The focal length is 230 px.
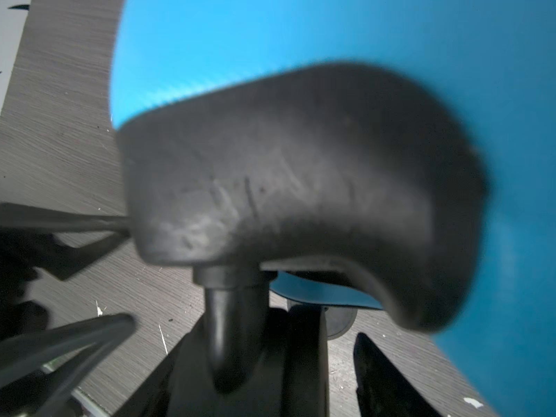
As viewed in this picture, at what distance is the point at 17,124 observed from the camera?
0.406m

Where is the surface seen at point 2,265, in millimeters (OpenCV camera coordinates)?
(-169, 33, 143)

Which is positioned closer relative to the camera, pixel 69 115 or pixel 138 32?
pixel 138 32

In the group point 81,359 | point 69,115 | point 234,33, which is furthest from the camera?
point 69,115

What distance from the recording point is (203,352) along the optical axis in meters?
0.059

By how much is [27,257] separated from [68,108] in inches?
12.89

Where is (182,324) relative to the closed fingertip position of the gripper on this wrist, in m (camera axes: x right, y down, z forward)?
(-0.114, 0.078, 0.185)

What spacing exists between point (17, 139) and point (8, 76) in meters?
0.130

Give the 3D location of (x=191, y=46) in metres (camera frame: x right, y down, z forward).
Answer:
(-0.016, -0.028, 0.043)

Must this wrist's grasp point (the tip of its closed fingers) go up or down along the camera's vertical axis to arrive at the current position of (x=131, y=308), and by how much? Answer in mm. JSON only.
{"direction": "down", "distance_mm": 70}

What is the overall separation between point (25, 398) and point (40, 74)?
49.9cm

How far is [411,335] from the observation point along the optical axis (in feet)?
0.683

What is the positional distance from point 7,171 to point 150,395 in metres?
0.563

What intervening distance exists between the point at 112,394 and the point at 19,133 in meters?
0.429

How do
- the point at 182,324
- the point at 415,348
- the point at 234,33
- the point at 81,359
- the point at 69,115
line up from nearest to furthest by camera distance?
the point at 234,33, the point at 81,359, the point at 415,348, the point at 182,324, the point at 69,115

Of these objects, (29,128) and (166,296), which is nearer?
(166,296)

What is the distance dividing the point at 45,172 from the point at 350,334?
49.6 centimetres

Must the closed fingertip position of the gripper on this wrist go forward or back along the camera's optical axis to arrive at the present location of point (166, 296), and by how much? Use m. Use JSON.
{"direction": "forward", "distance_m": 0.194}

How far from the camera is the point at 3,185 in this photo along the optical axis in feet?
1.334

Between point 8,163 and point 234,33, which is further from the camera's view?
point 8,163

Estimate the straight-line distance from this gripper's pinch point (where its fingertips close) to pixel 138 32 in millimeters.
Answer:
99

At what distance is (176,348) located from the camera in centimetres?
7.6

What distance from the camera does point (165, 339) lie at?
284mm

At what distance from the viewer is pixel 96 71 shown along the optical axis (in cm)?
35.4

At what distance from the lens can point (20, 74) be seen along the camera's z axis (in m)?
0.415

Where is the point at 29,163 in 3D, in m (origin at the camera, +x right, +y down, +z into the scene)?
(-0.413, -0.071, 0.389)

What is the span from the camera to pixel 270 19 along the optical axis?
40 millimetres
